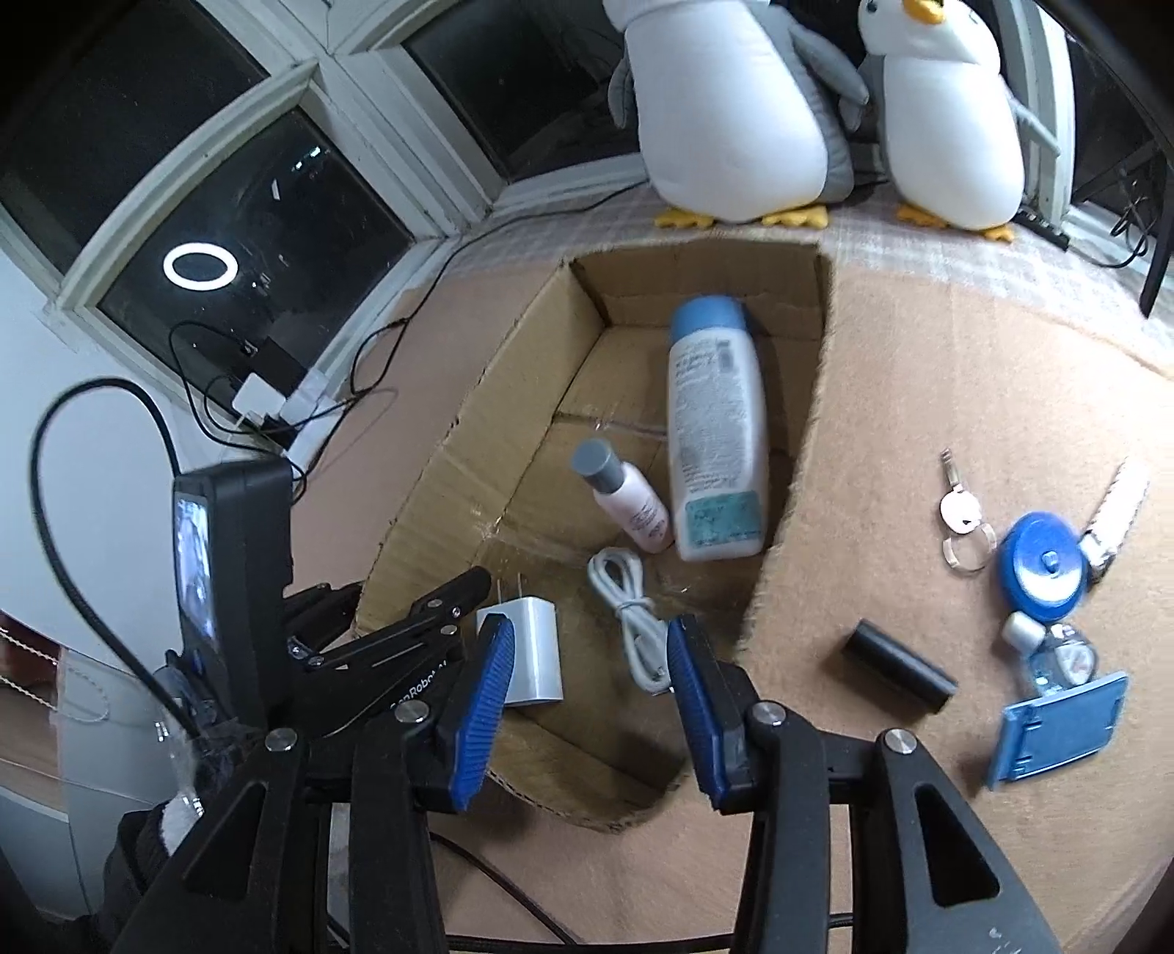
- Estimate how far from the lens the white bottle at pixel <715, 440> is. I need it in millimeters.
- Depth: 189 mm.
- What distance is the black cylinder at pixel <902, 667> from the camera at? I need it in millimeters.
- Somewhere near 134 mm.
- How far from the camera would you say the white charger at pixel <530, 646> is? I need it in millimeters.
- Its depth is about 189 mm.
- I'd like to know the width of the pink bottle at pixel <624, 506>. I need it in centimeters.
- Looks like 2.1 cm.
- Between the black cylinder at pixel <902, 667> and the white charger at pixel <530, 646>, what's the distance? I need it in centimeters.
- Estimated: 15.4 cm.
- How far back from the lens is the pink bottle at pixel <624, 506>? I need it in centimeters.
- The pink bottle at pixel <624, 506> sits about 17.4 cm away.
